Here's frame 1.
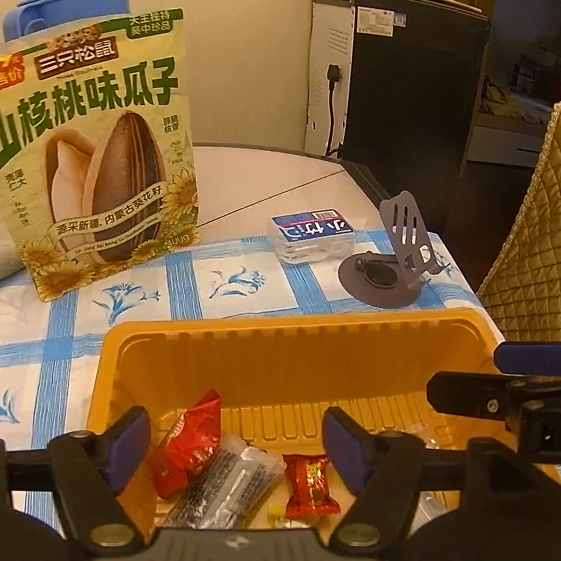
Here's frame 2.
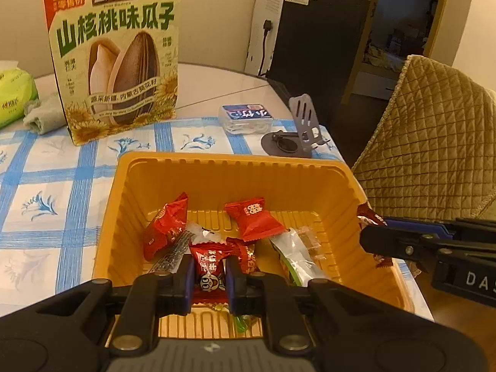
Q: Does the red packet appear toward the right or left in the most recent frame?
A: left
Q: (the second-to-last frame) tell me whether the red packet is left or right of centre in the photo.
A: left
